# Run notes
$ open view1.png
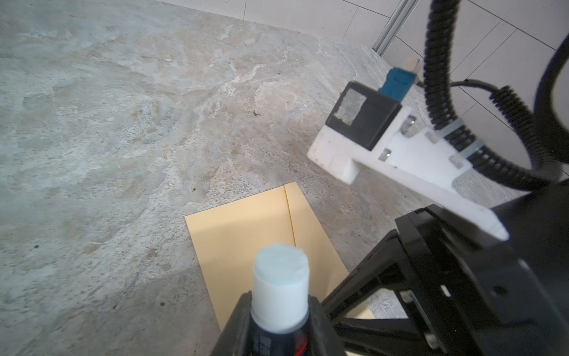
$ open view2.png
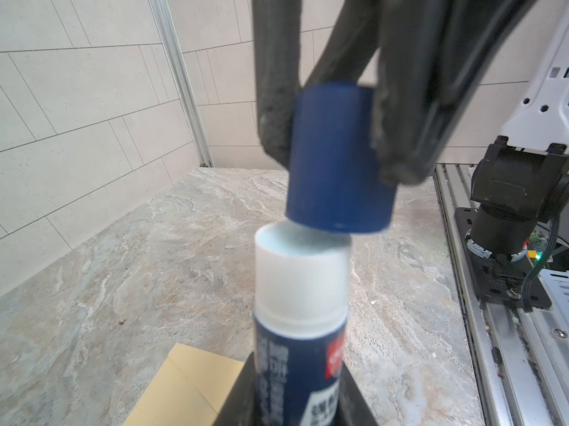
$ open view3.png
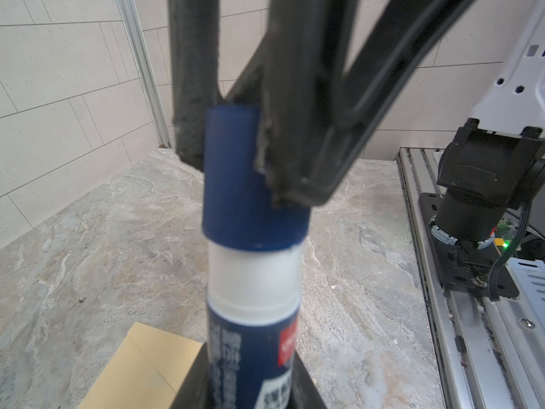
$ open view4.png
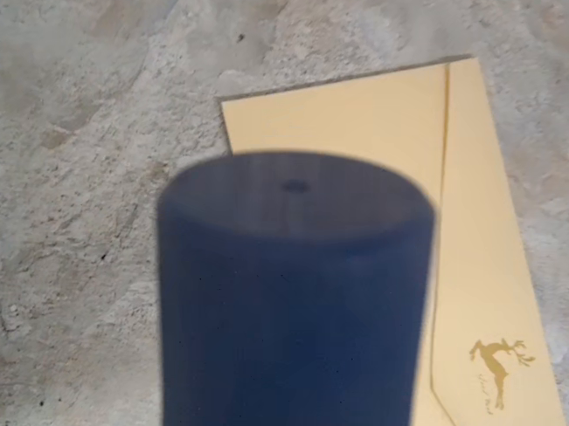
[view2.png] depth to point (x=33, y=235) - 48.4 centimeters
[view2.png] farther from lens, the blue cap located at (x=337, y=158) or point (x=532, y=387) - Point (x=532, y=387)
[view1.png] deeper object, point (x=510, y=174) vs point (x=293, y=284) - Point (x=510, y=174)
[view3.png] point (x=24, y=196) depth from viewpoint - 45.7 centimeters
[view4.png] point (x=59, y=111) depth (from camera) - 18.7 centimeters
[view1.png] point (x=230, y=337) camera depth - 6.8 centimeters
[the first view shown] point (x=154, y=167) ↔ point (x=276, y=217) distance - 11.4 centimeters
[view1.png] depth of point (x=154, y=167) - 17.0 centimeters
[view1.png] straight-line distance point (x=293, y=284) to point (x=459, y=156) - 10.0 centimeters
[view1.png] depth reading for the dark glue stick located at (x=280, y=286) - 7.1 centimeters
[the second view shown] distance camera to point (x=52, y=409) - 25.7 centimeters
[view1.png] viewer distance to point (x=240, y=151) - 21.1 centimeters
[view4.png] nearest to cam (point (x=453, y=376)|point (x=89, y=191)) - Point (x=89, y=191)
